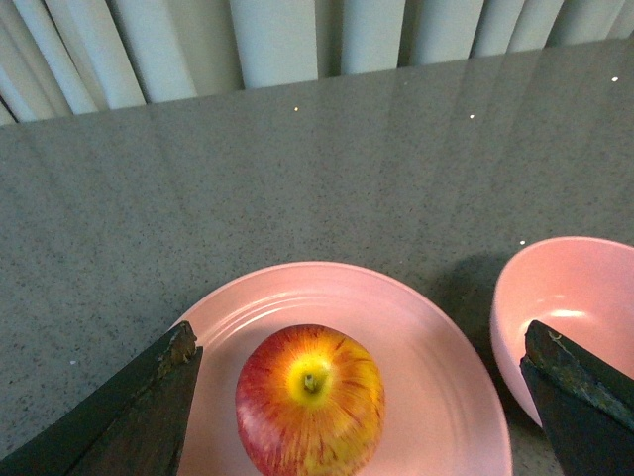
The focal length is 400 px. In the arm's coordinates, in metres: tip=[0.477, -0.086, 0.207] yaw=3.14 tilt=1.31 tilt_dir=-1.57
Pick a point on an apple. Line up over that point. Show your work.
Apple: pixel (309, 391)
Spot straight below the gripper: (336, 436)
Offset right in the picture ≈ -0.011 m
Offset up in the picture ≈ 0.018 m
Picture right, in the arm's axes = (cos(yaw), sin(yaw)) = (cos(3.14), sin(3.14)) = (-1.000, 0.002)
Picture up, in the arm's axes = (-sin(yaw), cos(yaw)) = (-0.002, -1.000)
Move = offset right * picture right + offset up * picture up = -0.011 * (-1.000, 0.002) + 0.018 * (-0.002, -1.000) = (0.011, -0.018) m
Goal = tip + move = (0.477, -0.086) + (0.011, -0.018) = (0.488, -0.104) m
Length of the move = sqrt(0.011^2 + (-0.018)^2) = 0.021 m
Lined up already (within 0.02 m)? 0.021 >= 0.02, so no
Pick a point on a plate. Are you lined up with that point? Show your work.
Plate: pixel (446, 423)
Spot straight below the gripper: (336, 436)
Offset right in the picture ≈ 0.064 m
Offset up in the picture ≈ 0.025 m
Picture right, in the arm's axes = (cos(yaw), sin(yaw)) = (cos(3.14), sin(3.14)) = (-1.000, 0.002)
Picture up, in the arm's axes = (-sin(yaw), cos(yaw)) = (-0.002, -1.000)
Move = offset right * picture right + offset up * picture up = 0.064 * (-1.000, 0.002) + 0.025 * (-0.002, -1.000) = (-0.064, -0.025) m
Goal = tip + move = (0.477, -0.086) + (-0.064, -0.025) = (0.413, -0.111) m
Length of the move = sqrt((-0.064)^2 + (-0.025)^2) = 0.069 m
Lined up (within 0.02 m)? 0.069 >= 0.02, so no
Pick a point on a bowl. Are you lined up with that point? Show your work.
Bowl: pixel (571, 283)
Spot straight below the gripper: (336, 436)
Offset right in the picture ≈ 0.160 m
Offset up in the picture ≈ 0.108 m
Picture right, in the arm's axes = (cos(yaw), sin(yaw)) = (cos(3.14), sin(3.14)) = (-1.000, 0.002)
Picture up, in the arm's axes = (-sin(yaw), cos(yaw)) = (-0.002, -1.000)
Move = offset right * picture right + offset up * picture up = 0.160 * (-1.000, 0.002) + 0.108 * (-0.002, -1.000) = (-0.160, -0.108) m
Goal = tip + move = (0.477, -0.086) + (-0.160, -0.108) = (0.317, -0.194) m
Length of the move = sqrt((-0.160)^2 + (-0.108)^2) = 0.193 m
Lined up (within 0.02 m)? 0.193 >= 0.02, so no
